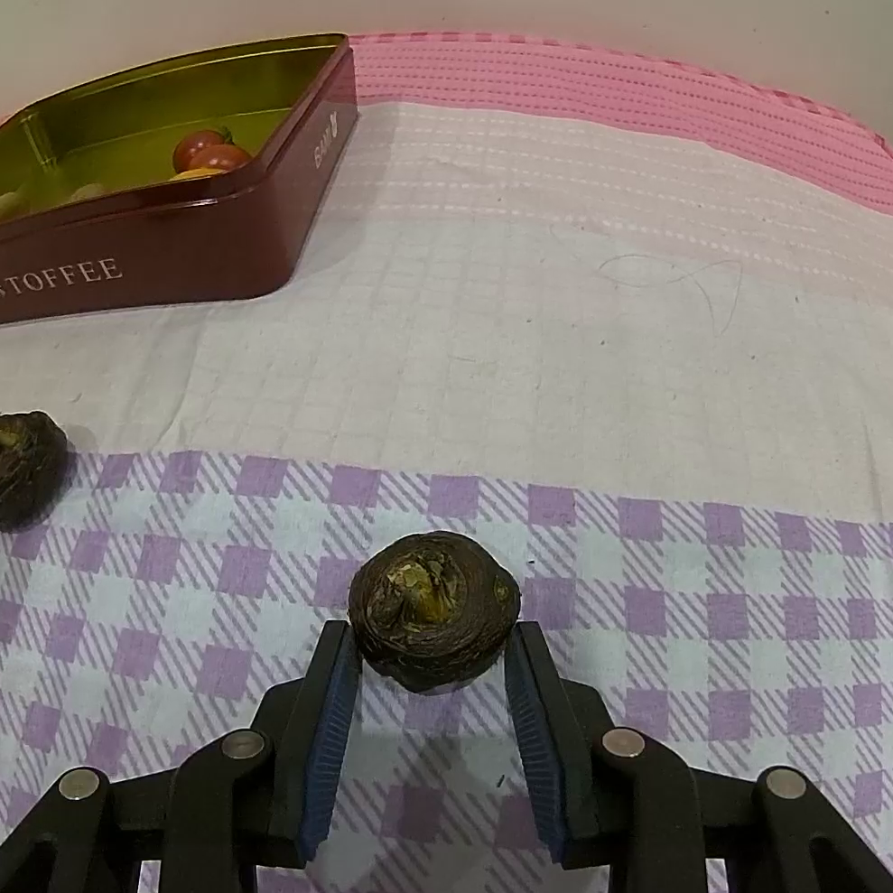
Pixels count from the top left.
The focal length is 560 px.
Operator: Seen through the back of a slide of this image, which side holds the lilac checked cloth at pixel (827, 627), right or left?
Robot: left
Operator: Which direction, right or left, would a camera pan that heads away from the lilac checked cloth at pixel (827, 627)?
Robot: left
